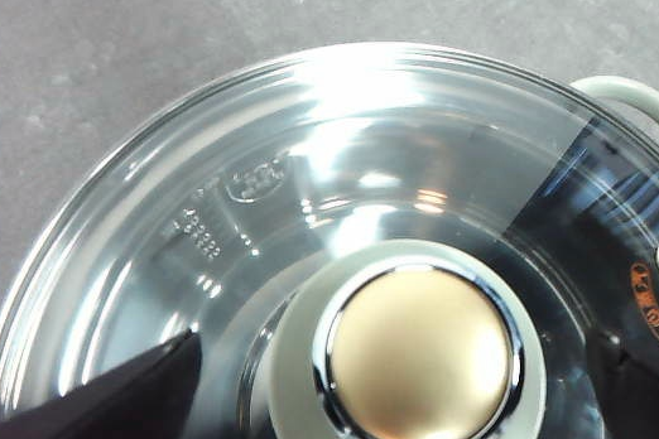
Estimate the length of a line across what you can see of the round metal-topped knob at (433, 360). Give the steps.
Real span ≈ 3.9 cm
Opposite edges: (328, 360), (510, 360)
Apparent span = 510 - 328 = 182 px
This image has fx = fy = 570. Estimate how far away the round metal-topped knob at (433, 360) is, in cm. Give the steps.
Depth = focal length * real span / apparent span = 570 * 3.9 / 182 = 12.2 cm
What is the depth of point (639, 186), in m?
0.20
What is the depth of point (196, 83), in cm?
35.8
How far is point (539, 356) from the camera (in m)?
0.14
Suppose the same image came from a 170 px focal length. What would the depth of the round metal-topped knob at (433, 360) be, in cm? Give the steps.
Depth = focal length * real span / apparent span = 170 * 3.9 / 182 = 3.6 cm
